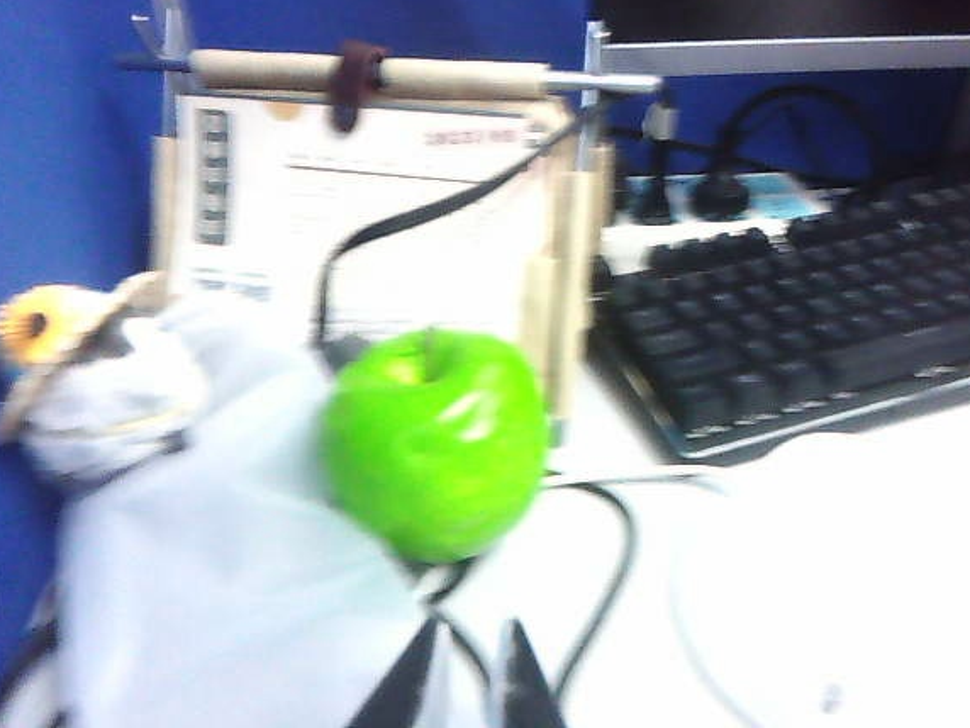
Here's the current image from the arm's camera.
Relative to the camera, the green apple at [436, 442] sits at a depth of 24.0 centimeters.
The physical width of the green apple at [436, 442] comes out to 7.7 centimeters.
